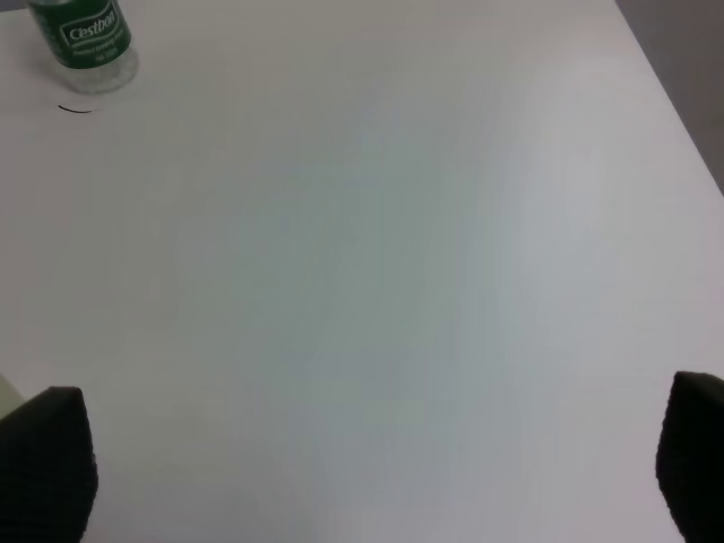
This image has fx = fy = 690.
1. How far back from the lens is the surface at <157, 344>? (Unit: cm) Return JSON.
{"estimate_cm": 36.8}
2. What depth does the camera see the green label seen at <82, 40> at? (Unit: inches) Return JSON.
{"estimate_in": 17.9}
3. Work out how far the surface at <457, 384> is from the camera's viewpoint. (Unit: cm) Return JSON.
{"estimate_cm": 36.2}
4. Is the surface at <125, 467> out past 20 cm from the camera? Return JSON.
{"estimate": true}
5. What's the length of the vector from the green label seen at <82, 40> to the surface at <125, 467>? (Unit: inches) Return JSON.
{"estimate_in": 11.2}
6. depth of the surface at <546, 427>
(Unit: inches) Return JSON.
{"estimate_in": 13.8}
